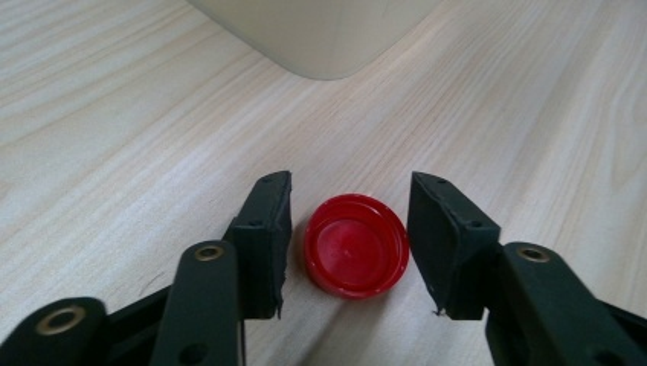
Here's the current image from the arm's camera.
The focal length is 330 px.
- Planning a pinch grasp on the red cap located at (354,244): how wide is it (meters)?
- 0.035 meters
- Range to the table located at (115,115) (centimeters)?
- 12.7 centimeters
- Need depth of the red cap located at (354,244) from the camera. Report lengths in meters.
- 0.113 meters
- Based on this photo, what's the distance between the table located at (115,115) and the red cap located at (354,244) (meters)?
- 0.103 meters
